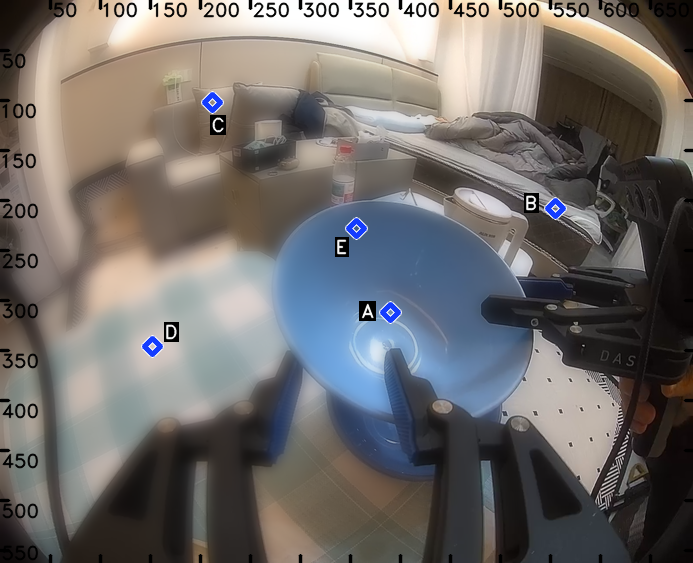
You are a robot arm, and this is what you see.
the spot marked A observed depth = 8.6 in
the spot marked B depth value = 37.0 in
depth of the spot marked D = 11.9 in
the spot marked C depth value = 45.3 in
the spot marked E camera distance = 7.7 in
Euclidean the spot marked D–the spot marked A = 13.1 in
